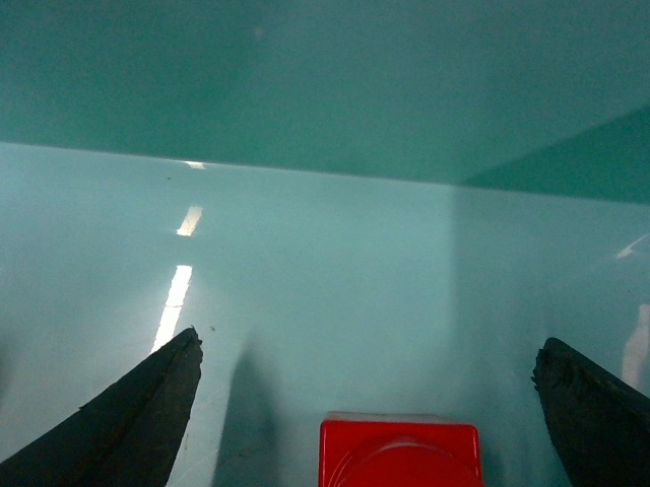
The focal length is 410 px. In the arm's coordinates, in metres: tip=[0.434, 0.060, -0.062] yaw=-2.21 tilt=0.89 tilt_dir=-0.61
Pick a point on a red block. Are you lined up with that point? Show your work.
Red block: at (399, 450)
Where the gripper would land if it went straight down: (365, 352)
Gap right in the picture ≈ 0.005 m
Gap up in the picture ≈ -0.021 m
Picture right, in the arm's axes = (cos(yaw), sin(yaw)) = (cos(-2.21), sin(-2.21)) = (-0.597, -0.803)
Picture up, in the arm's axes = (-sin(yaw), cos(yaw)) = (0.803, -0.597)
Move = gap right × picture right + gap up × picture up = 0.005 × (-0.597, -0.803) + (-0.021) × (0.803, -0.597) = (-0.020, 0.009) m
Goal = tip + move = (0.434, 0.060) + (-0.020, 0.009) = (0.414, 0.069) m
Length of the move = √((-0.020)² + 0.009²) = 0.022 m
Lined up (within 0.02 m)? 0.022 ≥ 0.02, so no
